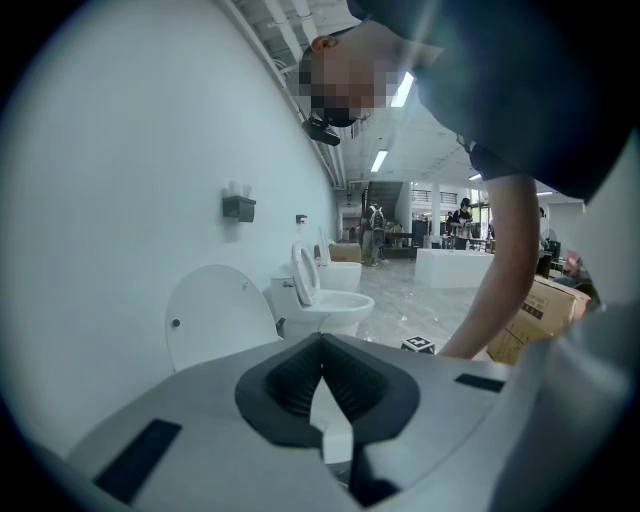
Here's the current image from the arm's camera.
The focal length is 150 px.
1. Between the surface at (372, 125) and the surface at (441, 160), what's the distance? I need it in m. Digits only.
2.43
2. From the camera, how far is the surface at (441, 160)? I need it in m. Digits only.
3.04
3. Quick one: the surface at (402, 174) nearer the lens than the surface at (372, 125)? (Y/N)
N
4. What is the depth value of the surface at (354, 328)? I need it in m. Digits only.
1.09
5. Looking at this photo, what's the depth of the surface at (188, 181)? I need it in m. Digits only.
0.49
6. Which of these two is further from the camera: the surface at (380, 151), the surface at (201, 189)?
surface at (380, 151)
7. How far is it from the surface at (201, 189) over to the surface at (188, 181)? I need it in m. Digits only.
0.08
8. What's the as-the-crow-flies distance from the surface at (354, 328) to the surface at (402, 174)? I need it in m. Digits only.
5.00
